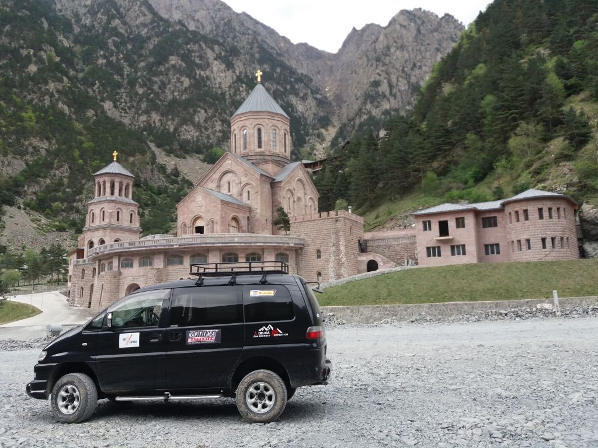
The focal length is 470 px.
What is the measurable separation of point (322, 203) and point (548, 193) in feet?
125

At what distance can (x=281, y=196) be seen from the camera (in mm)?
49875

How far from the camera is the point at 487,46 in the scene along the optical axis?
76500 millimetres

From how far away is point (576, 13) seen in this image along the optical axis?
6688cm

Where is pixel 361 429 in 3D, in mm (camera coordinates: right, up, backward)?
(936, -3071, -7000)

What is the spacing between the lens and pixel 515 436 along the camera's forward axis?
6297 millimetres

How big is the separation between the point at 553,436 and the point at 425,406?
2.21m

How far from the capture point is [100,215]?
55.5m

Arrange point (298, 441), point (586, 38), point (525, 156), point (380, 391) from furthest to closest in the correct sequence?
1. point (586, 38)
2. point (525, 156)
3. point (380, 391)
4. point (298, 441)

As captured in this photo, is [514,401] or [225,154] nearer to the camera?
[514,401]

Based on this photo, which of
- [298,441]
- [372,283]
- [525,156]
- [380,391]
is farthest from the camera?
[525,156]

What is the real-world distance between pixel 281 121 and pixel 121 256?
2390 centimetres

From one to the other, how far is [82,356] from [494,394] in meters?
7.50

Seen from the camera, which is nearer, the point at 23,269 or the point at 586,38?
the point at 586,38

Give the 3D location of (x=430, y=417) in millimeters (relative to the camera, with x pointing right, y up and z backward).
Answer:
(2062, -3040, -7348)

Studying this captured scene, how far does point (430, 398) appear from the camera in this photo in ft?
28.2

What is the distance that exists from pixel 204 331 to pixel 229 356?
2.08 ft

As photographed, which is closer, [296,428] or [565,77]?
[296,428]

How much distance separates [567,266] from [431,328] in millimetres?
14161

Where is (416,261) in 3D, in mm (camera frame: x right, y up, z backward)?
(10116, -3188, -40344)

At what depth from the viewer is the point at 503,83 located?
180 feet

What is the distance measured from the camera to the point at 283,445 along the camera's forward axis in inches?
253

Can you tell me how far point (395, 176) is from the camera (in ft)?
200
